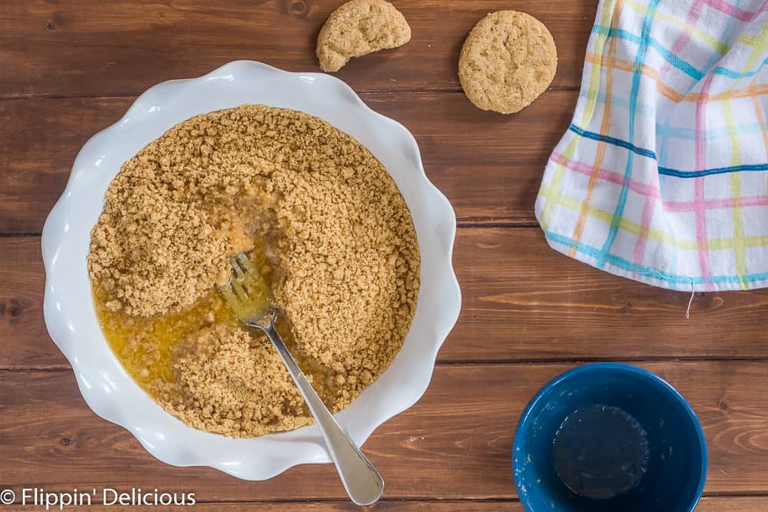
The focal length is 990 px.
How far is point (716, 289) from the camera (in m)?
0.666
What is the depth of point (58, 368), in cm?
66.3
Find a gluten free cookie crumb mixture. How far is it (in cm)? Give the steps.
Location: (298, 250)
Edges: (100, 317), (408, 213)
Size in pixels = √((408 - 100)² + (317 - 213)²) = 325 px
True size ≈ 20.7 cm
Distance = focal length × true size / size in pixels = 990 × 20.7 / 325 = 63.1 cm
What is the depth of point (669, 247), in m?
0.651
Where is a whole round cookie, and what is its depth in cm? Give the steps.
Location: (507, 61)
Edges: (478, 107), (534, 18)
Size in pixels = √((534 - 478)² + (107 - 18)²) = 105 px
True size ≈ 6.9 cm
Distance = focal length × true size / size in pixels = 990 × 6.9 / 105 = 65.1 cm
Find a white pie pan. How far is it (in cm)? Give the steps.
Location: (85, 214)
Edges: (48, 331), (445, 199)
Size in pixels = √((445 - 48)² + (331 - 199)²) = 418 px
True size ≈ 26.5 cm
Distance = focal length × true size / size in pixels = 990 × 26.5 / 418 = 62.8 cm
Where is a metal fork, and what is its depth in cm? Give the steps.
Location: (336, 439)
Edges: (233, 259), (373, 501)
Size in pixels = √((373 - 233)² + (501 - 259)²) = 280 px
True size ≈ 17.7 cm
Distance = focal length × true size / size in pixels = 990 × 17.7 / 280 = 62.6 cm
